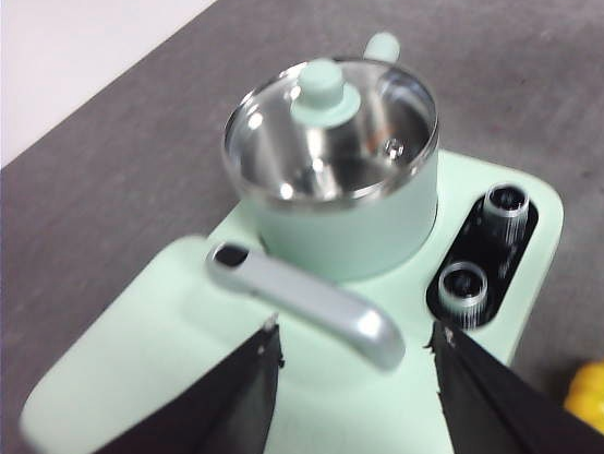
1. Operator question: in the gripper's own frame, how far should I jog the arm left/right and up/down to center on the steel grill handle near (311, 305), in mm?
28 left; 77 down
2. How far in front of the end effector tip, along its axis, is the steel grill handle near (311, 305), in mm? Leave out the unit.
147
